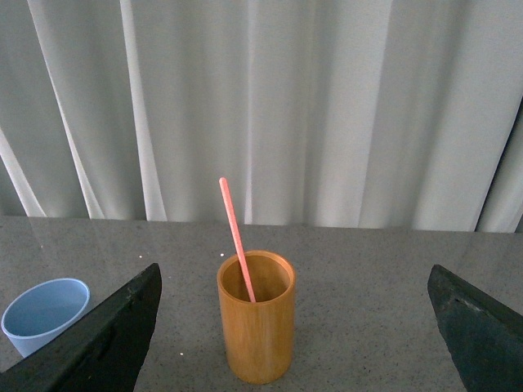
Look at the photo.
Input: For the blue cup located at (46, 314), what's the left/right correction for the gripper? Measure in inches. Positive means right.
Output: -10.1
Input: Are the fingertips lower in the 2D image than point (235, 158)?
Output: yes
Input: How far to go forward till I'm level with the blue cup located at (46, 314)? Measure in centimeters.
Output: 17.8
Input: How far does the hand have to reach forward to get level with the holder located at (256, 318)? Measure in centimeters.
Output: 13.9
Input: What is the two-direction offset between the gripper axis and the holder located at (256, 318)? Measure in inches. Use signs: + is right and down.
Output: -0.6, 7.3
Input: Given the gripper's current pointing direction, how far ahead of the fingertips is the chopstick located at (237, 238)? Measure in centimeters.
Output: 21.4
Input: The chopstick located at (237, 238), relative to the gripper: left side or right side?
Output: left
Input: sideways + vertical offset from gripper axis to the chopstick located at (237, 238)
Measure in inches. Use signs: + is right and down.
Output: -1.4, 5.8
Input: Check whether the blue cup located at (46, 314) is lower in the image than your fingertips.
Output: yes
